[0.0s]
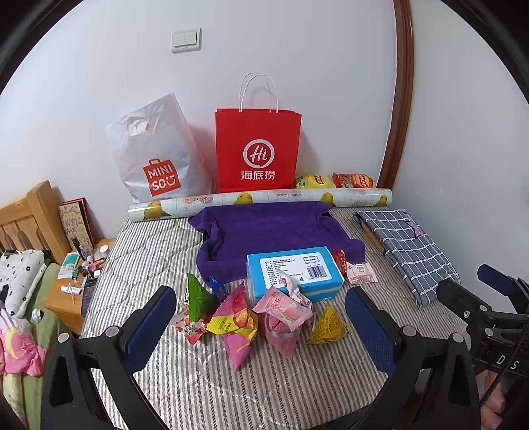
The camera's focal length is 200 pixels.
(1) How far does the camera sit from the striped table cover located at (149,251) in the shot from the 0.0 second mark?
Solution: 42.4 centimetres
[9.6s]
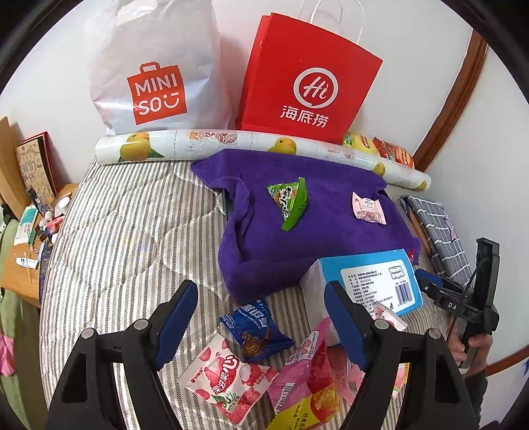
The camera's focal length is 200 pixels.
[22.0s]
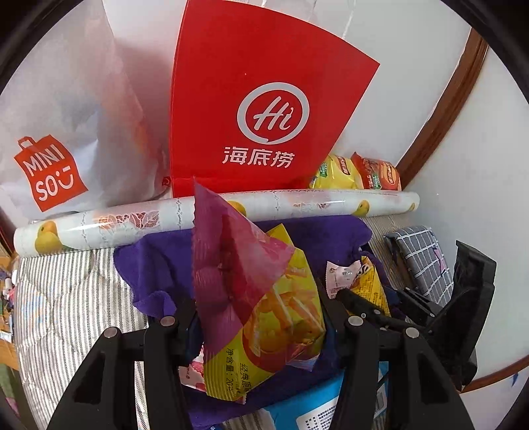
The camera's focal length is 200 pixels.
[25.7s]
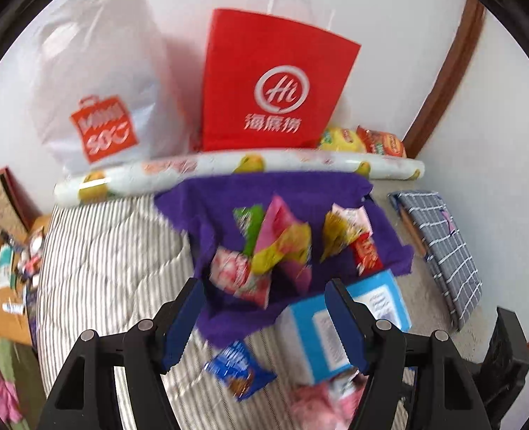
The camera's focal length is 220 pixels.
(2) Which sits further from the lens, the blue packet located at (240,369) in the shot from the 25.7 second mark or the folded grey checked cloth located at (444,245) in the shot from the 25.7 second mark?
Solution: The folded grey checked cloth
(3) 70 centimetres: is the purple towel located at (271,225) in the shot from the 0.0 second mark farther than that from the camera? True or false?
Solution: False
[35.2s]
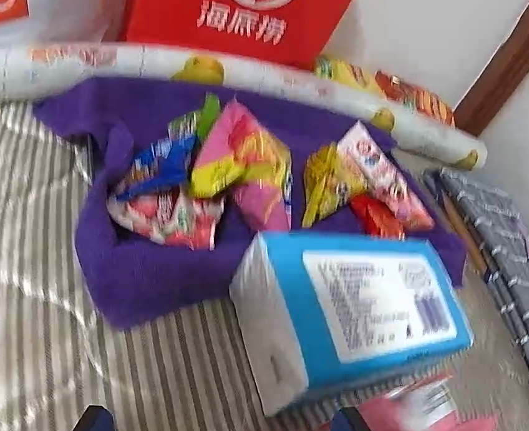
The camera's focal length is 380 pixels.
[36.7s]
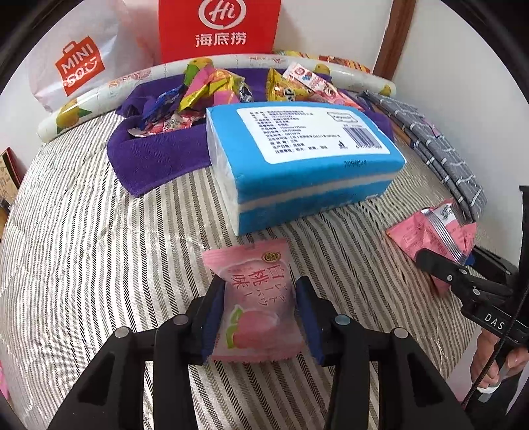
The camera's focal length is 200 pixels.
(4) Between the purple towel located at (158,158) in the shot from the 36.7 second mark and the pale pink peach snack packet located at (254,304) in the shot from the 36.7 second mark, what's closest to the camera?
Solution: The pale pink peach snack packet
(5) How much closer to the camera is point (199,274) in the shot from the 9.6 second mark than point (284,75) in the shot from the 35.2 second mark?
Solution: 17.9 centimetres
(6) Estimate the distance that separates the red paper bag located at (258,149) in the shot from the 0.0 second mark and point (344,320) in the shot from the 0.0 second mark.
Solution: 44.8 centimetres
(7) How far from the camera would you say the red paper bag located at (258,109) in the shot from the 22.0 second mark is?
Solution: 19.0 centimetres
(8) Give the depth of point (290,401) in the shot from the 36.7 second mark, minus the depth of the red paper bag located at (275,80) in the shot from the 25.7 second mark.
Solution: -18.4 centimetres
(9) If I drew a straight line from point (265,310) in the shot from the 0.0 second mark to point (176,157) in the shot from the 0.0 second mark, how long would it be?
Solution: 40.5 centimetres
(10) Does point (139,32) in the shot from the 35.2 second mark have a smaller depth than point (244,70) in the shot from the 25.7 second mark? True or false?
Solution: False
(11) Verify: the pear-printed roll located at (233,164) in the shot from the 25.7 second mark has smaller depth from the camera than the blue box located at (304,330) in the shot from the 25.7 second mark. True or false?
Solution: False
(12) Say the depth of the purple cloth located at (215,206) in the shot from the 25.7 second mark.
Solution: 31.3 centimetres
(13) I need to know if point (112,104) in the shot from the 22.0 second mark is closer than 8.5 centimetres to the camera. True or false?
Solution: False
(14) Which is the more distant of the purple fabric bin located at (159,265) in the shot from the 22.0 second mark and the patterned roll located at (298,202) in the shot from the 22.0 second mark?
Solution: The patterned roll
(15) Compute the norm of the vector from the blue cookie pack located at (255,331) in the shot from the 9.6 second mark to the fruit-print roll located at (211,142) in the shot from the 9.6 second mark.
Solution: 26.8 centimetres
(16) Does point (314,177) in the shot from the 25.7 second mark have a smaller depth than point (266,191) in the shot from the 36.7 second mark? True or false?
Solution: False
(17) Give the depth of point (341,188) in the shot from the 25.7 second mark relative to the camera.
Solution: 38.7 centimetres
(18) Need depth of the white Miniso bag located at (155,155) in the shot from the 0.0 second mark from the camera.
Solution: 43.0 centimetres
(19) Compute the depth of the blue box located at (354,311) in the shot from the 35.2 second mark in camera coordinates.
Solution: 19.9 centimetres
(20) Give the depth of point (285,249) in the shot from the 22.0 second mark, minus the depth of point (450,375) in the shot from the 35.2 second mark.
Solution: -18.8 centimetres
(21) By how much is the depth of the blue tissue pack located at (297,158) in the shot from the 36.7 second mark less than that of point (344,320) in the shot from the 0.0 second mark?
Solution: 20.5 centimetres
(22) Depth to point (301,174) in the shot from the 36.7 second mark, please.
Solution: 11.0 centimetres
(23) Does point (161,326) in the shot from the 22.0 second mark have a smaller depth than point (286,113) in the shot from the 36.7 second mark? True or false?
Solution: True
